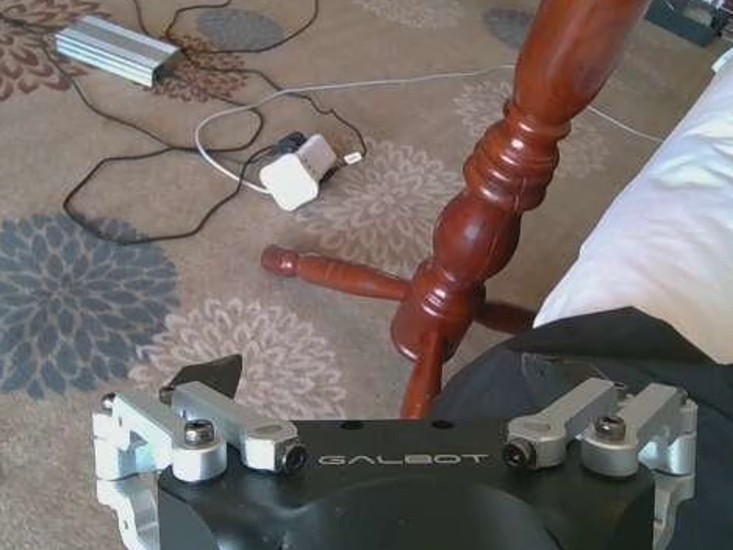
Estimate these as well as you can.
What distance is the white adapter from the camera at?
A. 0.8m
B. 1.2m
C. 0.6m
B.
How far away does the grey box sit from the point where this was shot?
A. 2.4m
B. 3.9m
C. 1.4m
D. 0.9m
C.
